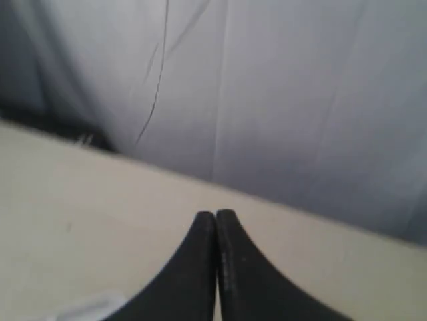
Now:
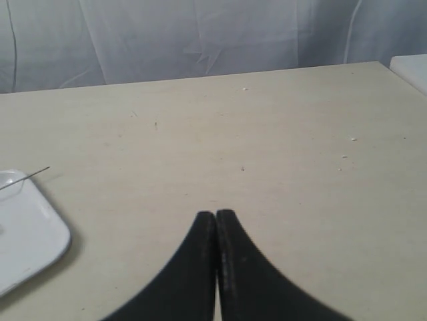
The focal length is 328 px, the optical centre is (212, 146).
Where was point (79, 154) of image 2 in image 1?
hidden
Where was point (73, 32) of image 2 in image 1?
[204, 120]
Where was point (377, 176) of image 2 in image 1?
out of view
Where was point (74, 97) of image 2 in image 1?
[188, 198]
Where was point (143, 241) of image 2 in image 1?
out of view
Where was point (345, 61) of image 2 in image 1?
out of view
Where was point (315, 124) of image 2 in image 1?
out of view
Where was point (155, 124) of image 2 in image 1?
hidden
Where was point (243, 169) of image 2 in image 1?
out of view
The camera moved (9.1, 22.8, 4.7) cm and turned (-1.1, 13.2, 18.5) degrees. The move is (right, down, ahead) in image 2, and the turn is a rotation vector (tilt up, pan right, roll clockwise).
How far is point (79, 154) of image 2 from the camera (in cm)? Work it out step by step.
In image 1: hidden, so can't triangulate
Depth by eye ≈ 46.9 cm
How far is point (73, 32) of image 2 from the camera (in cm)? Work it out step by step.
In image 1: (204, 120)
Lens distortion: small
Without the rotation = (204, 120) rotated by (1.1, -13.2, -18.5) degrees = (119, 129)
Disparity in y = 129 - 32 = 97 px
Pixels from centre = 129 - 146 = -17 px
Depth = (focal length · move down - pixels from centre · move ahead) / disparity = (328 · 22.8 - (-17) · 4.7) / 97 = (7478.4 - (-79.9)) / 97 = 7558.3 / 97 = 77.9 cm
